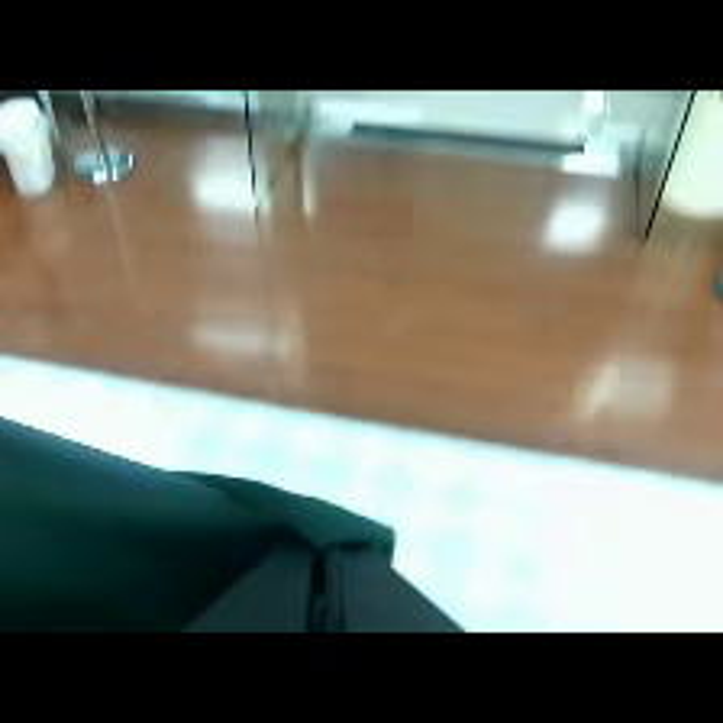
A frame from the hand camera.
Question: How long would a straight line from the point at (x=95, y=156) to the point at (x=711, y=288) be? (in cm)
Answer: 114.8

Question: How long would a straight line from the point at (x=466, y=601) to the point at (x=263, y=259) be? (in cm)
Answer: 69.6

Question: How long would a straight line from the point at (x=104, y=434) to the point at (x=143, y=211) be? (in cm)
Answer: 58.9

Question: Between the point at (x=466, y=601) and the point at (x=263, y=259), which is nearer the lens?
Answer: point at (x=466, y=601)

